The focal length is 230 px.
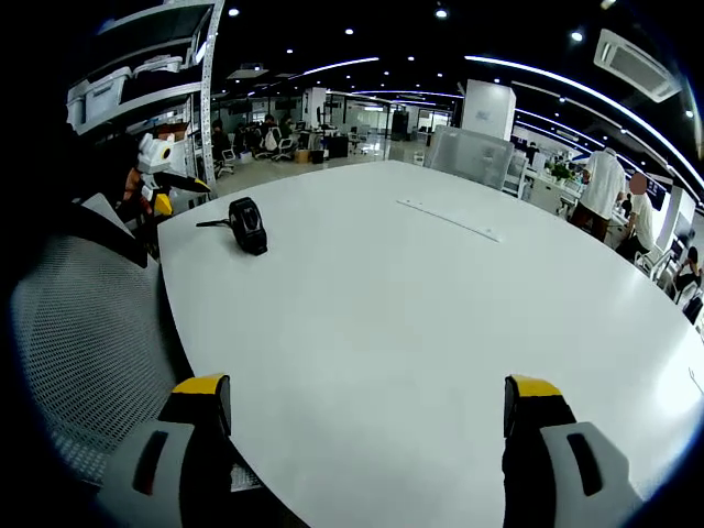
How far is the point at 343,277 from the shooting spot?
0.340 m

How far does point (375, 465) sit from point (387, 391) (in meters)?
0.077

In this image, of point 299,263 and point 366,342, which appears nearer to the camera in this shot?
point 366,342

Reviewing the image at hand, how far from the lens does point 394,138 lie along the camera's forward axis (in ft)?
18.354

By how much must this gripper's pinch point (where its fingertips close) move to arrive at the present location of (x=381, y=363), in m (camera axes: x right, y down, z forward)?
(0.017, 0.035, 0.103)

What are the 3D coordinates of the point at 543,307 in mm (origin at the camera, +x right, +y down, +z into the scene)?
(309, 62, 302)

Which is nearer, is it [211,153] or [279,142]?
[211,153]

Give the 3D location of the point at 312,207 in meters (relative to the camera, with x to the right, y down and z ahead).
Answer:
(-0.120, -0.158, 0.560)

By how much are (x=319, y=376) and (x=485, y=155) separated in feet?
3.981

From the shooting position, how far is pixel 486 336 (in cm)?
26.0

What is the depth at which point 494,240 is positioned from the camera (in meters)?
0.485

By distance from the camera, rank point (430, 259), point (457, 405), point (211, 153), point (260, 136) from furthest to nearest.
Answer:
point (260, 136), point (211, 153), point (430, 259), point (457, 405)

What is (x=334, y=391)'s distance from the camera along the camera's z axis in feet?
0.657

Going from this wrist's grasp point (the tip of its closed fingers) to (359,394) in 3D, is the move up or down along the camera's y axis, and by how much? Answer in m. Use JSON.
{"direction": "down", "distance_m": 0.055}

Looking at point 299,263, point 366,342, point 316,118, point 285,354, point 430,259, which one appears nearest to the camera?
point 285,354

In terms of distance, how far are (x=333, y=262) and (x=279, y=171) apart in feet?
14.343

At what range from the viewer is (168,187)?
1.114ft

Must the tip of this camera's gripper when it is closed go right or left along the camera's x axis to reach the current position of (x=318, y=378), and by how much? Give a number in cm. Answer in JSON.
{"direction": "left", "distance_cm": 4.6}

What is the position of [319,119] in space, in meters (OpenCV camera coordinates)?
(-1.134, -4.145, 5.359)

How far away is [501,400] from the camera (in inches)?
7.29

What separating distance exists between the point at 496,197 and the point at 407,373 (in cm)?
89.5

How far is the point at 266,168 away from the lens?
13.807ft

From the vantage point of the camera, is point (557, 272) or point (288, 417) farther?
point (557, 272)

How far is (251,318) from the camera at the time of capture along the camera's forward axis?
26.5 centimetres

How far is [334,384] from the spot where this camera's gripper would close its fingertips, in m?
0.099

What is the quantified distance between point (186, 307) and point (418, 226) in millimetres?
474

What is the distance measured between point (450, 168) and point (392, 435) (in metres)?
1.229
